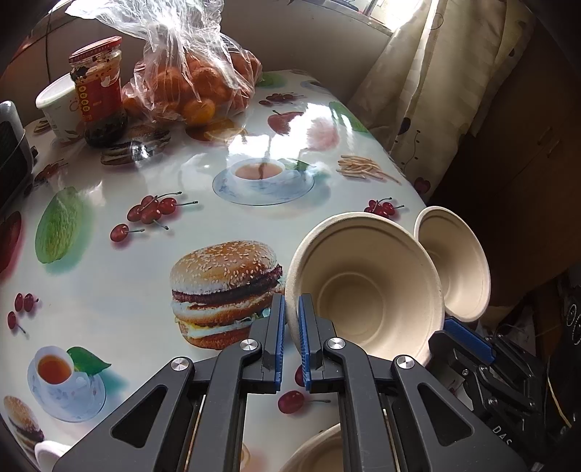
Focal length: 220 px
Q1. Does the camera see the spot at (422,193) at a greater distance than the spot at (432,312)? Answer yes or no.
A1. yes

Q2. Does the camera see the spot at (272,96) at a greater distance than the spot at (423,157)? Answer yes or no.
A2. no

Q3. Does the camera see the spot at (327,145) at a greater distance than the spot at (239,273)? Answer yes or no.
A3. yes

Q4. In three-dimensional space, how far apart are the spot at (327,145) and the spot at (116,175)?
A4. approx. 26.4 centimetres

